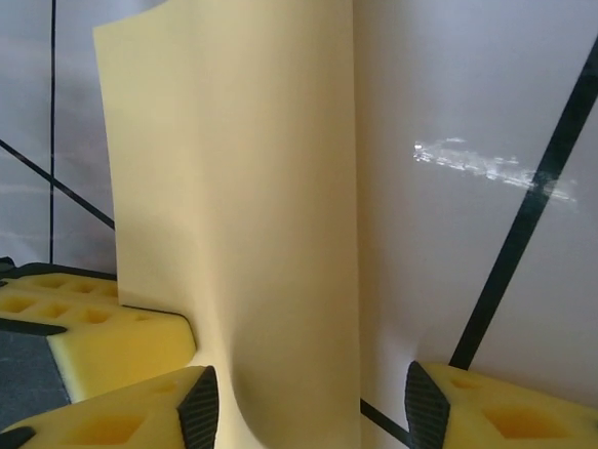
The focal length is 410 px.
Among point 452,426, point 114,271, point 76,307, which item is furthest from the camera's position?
point 114,271

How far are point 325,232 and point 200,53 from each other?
0.177 feet

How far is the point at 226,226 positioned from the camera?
0.104m

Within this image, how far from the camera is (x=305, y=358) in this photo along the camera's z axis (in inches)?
3.78

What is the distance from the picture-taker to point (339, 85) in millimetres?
88

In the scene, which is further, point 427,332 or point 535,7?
point 427,332

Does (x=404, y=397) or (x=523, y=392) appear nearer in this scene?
(x=523, y=392)

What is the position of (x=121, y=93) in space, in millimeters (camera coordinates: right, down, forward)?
(-57, -42, 132)

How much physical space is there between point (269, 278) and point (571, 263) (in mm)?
62

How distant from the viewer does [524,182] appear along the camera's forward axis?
0.075m

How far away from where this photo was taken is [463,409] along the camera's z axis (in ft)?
0.218

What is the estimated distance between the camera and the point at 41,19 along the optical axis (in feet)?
0.602

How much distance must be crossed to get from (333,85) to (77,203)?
0.496ft

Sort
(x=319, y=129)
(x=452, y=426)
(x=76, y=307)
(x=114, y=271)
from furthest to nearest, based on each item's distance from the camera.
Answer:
(x=114, y=271)
(x=76, y=307)
(x=319, y=129)
(x=452, y=426)

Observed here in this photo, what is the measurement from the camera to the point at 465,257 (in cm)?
8.4

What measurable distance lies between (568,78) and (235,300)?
0.086m

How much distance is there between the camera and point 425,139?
0.086m

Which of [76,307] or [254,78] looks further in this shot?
[76,307]

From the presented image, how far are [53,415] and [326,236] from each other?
61 mm

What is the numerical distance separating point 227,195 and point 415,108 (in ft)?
0.160

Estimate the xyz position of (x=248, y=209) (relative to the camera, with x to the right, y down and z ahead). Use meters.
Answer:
(-0.012, -0.003, 0.097)

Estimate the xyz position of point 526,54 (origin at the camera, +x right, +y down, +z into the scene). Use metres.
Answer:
(0.041, -0.031, 0.073)

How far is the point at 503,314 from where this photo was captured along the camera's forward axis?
0.081 meters
